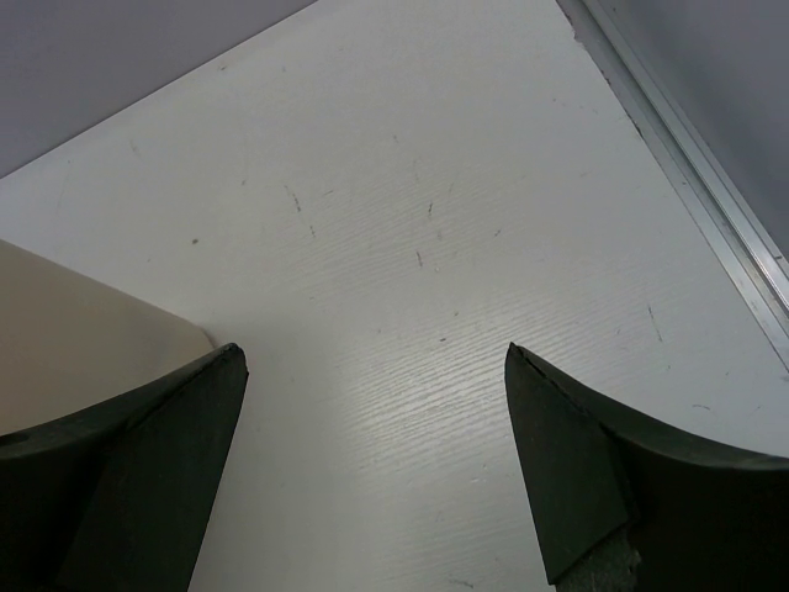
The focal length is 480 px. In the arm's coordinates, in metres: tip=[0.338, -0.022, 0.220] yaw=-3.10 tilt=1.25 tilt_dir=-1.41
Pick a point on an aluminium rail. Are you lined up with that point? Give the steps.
Aluminium rail: at (690, 160)
Spot straight below the gripper: (483, 423)
Error right in the image ≈ 0.161 m
Error up in the image ≈ 0.181 m
Image right, in the arm's axes = (cos(yaw), sin(yaw)) = (cos(-3.10), sin(-3.10)) = (-0.999, -0.042)
Image up, in the arm's axes = (-sin(yaw), cos(yaw)) = (0.042, -0.999)
Move = error right × image right + error up × image up = 0.161 × (-0.999, -0.042) + 0.181 × (0.042, -0.999) = (-0.153, -0.188) m
Goal = tip + move = (0.338, -0.022) + (-0.153, -0.188) = (0.185, -0.210) m
Distance to move = √((-0.153)² + (-0.188)²) = 0.242 m
Lined up (within 0.02 m)? 0.242 ≥ 0.02, so no
